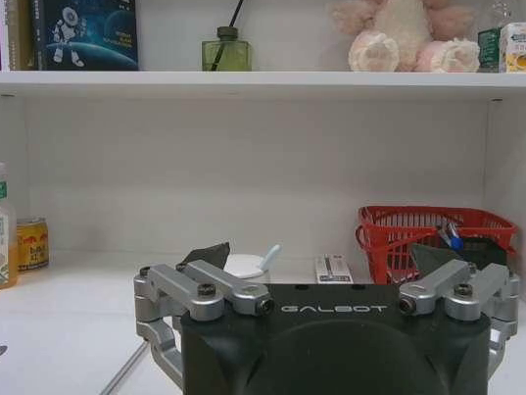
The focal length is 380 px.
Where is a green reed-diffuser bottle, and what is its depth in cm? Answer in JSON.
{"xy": [229, 54], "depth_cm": 71.9}
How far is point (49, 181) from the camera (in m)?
0.800
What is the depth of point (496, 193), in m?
0.691
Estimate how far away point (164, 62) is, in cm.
76.3
